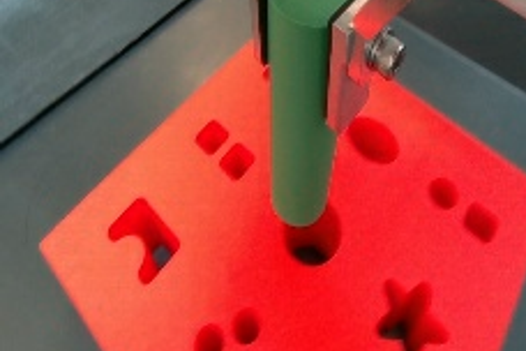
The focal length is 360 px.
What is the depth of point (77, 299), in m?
0.196
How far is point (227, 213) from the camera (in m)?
0.222
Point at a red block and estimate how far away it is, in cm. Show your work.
Position in the image: (384, 319)
Edges: (84, 198), (504, 338)
Apparent size = sqrt((504 - 84)^2 + (338 - 198)^2) = 443 px
Actual size: about 25.1 cm
Depth = focal length * actual size / apparent size = 360 * 25.1 / 443 = 20.4 cm
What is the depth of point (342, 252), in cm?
21.0
